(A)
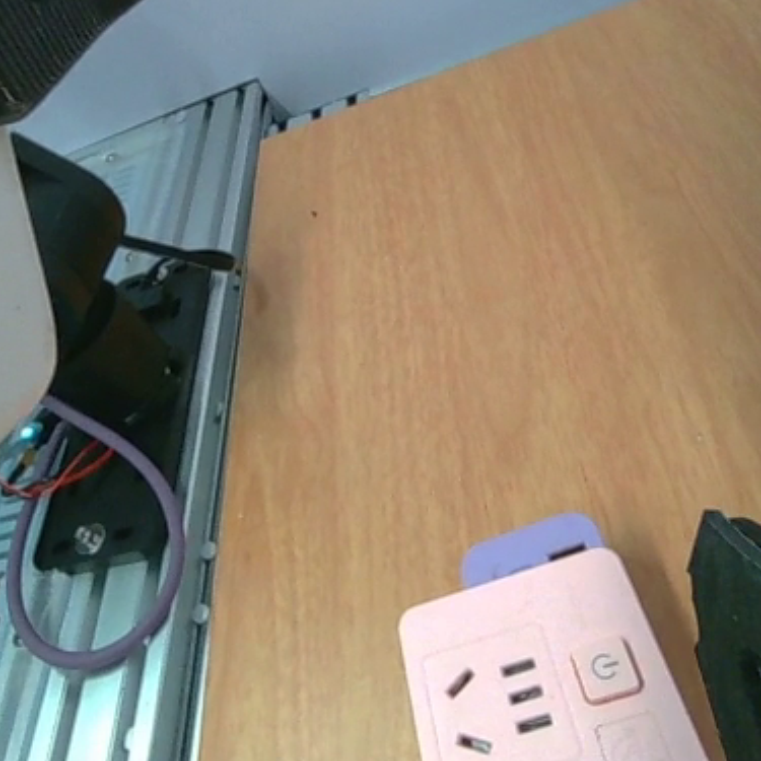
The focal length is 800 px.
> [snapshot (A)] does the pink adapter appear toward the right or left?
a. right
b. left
a. right
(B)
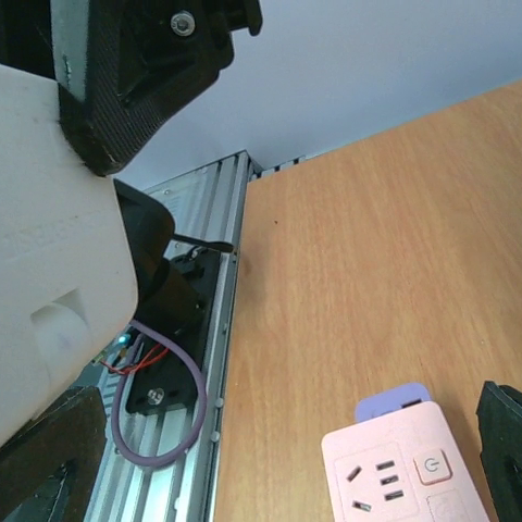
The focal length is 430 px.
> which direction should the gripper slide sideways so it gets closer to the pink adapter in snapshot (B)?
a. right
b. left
a. right
